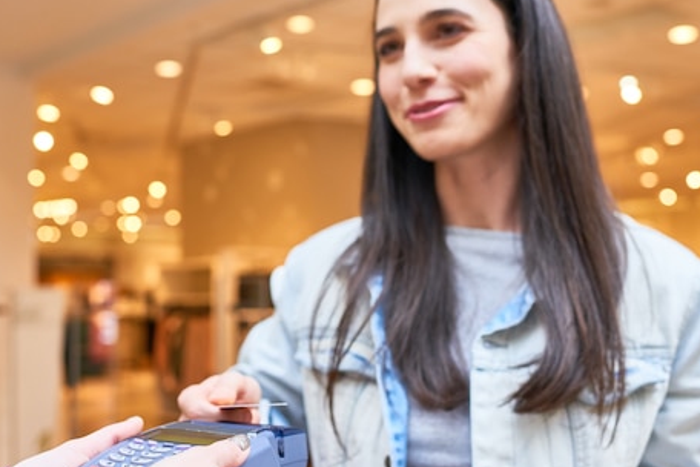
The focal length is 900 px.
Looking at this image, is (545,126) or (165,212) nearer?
(545,126)

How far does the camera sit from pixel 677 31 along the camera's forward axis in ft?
12.9

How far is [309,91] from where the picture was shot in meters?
5.32

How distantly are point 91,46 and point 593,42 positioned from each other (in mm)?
2598

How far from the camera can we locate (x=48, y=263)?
6.63 metres

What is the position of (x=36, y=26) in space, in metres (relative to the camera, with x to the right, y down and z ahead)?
(-1.63, -1.07, 4.73)

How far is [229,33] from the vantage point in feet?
14.8

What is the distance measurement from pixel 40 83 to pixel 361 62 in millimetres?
2112

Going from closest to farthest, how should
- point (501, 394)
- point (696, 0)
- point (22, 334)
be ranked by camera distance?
point (501, 394) < point (696, 0) < point (22, 334)

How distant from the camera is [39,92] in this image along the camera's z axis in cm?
555

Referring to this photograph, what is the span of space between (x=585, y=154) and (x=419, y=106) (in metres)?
0.17

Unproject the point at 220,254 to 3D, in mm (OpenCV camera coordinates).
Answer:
(-924, 148, 6422)

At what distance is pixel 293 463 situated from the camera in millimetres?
615

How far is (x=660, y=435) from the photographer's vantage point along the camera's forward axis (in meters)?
0.79

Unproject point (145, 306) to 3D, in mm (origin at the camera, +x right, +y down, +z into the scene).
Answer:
(-1633, 581, 7165)

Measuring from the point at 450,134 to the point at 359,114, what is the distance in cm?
461

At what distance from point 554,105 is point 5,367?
4962mm

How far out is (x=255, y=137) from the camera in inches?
241

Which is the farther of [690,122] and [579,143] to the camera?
[690,122]

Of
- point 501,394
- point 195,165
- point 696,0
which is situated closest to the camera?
point 501,394

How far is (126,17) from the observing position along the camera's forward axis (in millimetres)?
4563

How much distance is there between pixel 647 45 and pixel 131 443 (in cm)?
391

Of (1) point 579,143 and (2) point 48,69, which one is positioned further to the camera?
(2) point 48,69
